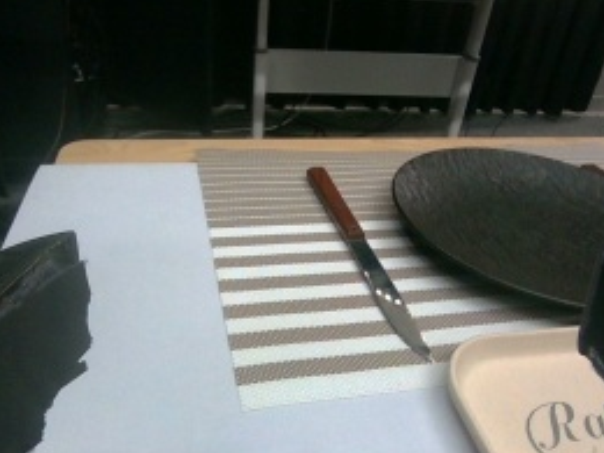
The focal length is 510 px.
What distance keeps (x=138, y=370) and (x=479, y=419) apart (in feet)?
0.53

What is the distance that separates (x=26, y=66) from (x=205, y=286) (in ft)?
4.14

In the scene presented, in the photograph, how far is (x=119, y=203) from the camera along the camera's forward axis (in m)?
0.36

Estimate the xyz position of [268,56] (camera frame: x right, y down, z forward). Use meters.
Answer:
(-0.115, -0.574, 1.716)

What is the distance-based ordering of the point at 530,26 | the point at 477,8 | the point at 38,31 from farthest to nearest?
the point at 530,26 > the point at 477,8 > the point at 38,31

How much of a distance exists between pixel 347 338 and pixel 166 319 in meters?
0.10

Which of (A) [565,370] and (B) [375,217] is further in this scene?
(B) [375,217]

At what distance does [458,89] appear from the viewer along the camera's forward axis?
1.84 meters

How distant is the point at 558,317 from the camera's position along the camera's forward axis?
0.30m

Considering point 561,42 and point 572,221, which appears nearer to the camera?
point 572,221

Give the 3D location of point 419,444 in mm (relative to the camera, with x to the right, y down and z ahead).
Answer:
(51, 95, 219)

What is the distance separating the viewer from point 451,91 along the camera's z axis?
6.171ft

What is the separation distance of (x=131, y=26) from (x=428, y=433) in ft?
6.01

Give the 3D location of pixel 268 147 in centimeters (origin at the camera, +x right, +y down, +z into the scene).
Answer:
(-3.5, -8.0, 51.5)

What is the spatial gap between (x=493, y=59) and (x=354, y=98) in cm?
66.1

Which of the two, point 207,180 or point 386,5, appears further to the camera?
point 386,5

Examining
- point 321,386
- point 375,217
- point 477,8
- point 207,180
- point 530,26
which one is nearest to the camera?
point 321,386

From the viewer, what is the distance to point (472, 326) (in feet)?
0.94

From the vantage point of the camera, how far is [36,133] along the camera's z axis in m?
1.37

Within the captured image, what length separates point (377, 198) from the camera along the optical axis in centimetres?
40.1

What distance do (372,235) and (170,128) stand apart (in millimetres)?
1642

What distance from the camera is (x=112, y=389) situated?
0.23 meters

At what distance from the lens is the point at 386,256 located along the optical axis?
0.34 meters
